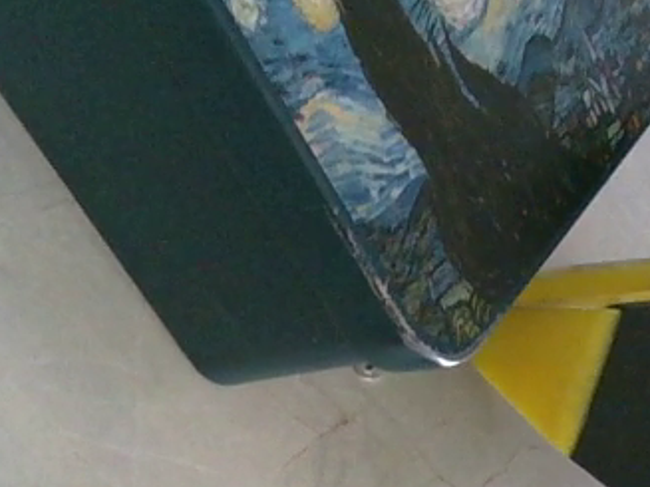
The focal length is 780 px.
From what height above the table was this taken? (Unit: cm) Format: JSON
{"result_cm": 16.8}
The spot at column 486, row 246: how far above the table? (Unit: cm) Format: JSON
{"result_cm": 7.5}
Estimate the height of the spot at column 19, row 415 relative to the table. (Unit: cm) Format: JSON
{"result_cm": 0.0}
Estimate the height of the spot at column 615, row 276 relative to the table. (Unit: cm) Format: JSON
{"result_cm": 4.9}
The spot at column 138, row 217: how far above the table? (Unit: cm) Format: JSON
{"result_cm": 2.0}
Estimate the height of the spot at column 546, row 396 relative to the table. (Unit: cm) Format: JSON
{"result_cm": 6.3}
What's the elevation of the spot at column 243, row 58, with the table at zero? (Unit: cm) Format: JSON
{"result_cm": 7.4}
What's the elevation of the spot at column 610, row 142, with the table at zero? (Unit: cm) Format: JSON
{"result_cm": 7.5}
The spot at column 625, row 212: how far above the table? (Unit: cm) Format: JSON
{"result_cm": 0.0}
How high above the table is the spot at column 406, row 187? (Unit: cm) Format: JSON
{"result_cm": 7.5}
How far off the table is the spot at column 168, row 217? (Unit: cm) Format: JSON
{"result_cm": 3.1}
